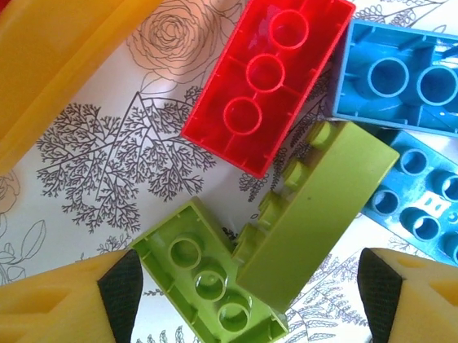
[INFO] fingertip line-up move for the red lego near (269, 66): Right 0.7 cm, up 5.0 cm
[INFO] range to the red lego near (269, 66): 10.6 cm
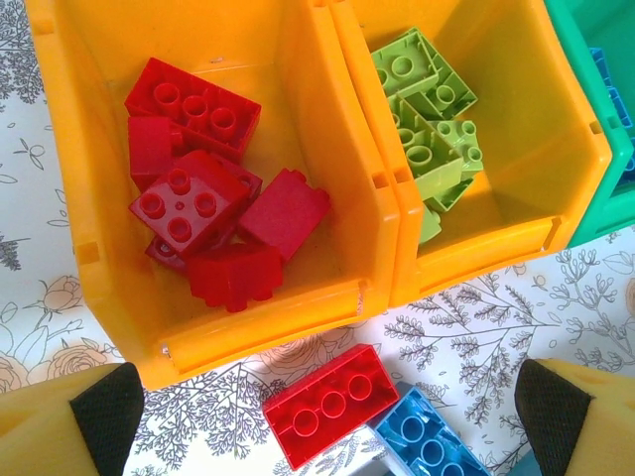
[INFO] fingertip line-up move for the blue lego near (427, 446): Right 5.4 cm, down 11.4 cm
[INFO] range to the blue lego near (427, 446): 20.1 cm
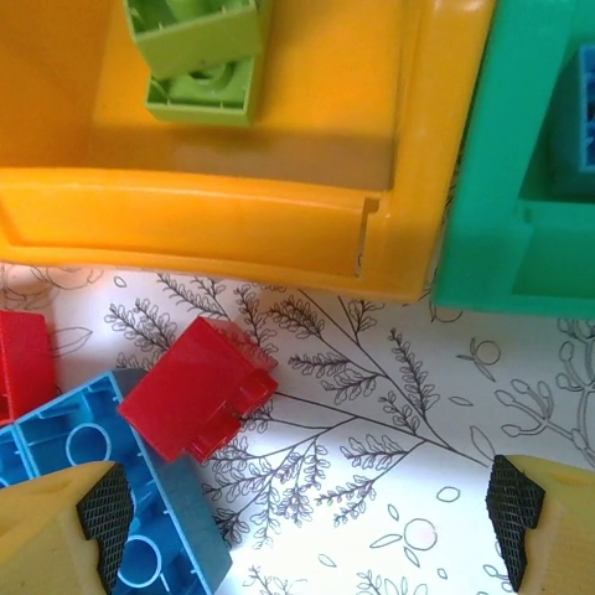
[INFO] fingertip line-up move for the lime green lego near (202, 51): Left 2.7 cm, up 7.7 cm
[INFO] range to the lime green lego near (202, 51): 12.7 cm
